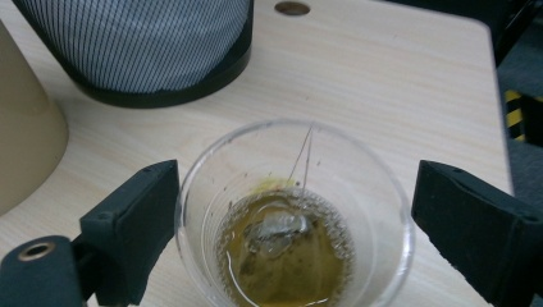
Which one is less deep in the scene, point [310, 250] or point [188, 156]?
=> point [310, 250]
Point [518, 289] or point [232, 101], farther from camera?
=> point [232, 101]
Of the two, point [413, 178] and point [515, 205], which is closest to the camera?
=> point [515, 205]
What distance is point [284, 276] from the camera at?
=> 11.2 cm
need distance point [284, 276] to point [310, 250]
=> 1.5 cm
